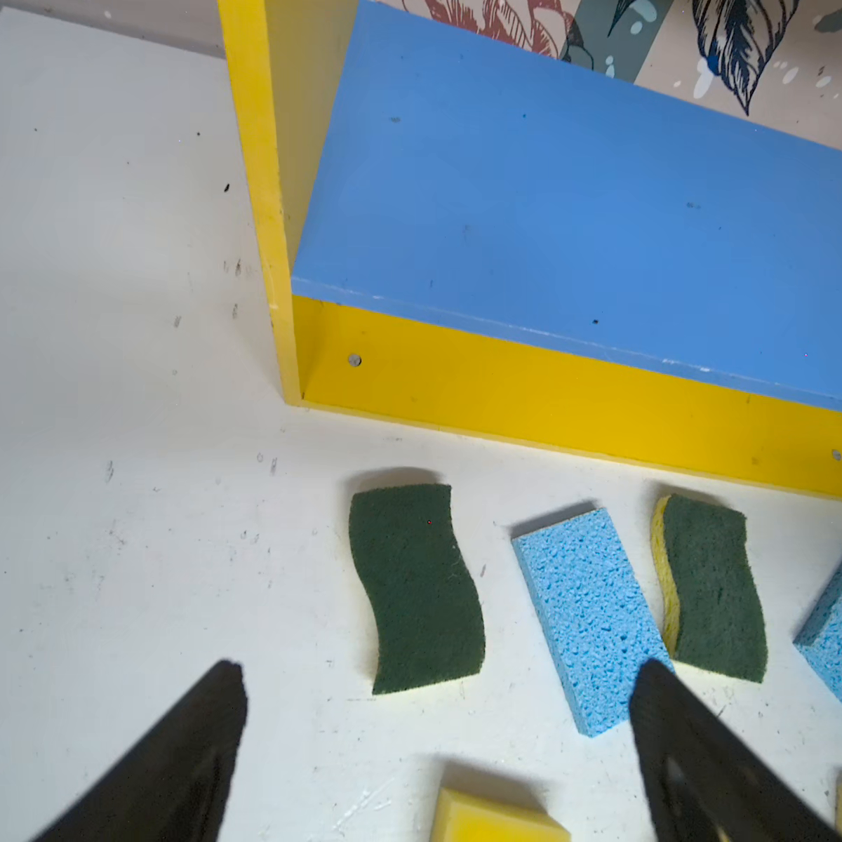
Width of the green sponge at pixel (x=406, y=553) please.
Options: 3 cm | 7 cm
7 cm
